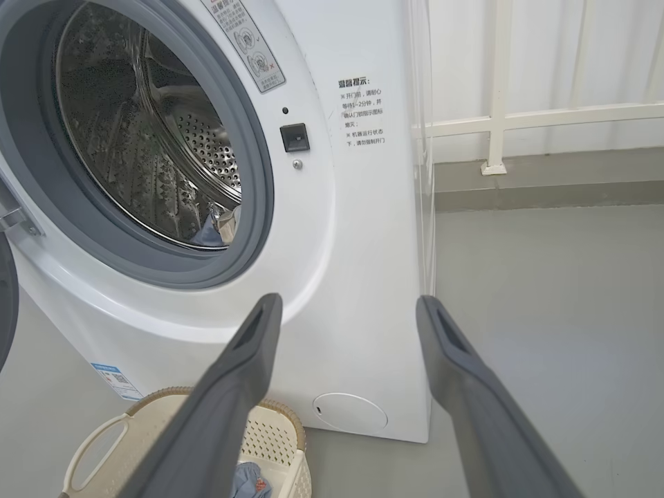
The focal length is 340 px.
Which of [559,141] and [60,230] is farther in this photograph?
[559,141]

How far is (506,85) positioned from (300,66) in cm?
86.1

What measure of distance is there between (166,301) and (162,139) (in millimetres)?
366

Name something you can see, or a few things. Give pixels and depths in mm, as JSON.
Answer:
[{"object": "white railing", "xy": [498, 111], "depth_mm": 924}]

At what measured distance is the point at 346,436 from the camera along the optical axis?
51.7cm

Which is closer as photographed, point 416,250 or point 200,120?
point 416,250

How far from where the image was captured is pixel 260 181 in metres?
0.306

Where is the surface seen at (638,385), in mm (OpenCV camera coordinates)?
(467, 209, 487)

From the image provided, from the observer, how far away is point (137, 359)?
0.526 meters

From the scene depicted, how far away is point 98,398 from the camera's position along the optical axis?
2.248 ft

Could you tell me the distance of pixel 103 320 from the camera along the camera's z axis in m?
0.484

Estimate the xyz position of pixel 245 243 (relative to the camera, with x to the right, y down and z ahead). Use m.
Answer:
(-0.090, -0.006, 0.353)

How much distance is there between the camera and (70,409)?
67.7 cm

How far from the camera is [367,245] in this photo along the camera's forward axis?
295 millimetres

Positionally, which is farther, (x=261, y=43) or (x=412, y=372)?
(x=412, y=372)

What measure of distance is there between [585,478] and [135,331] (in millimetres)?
626

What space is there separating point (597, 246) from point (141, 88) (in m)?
1.029

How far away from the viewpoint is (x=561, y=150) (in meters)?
1.079
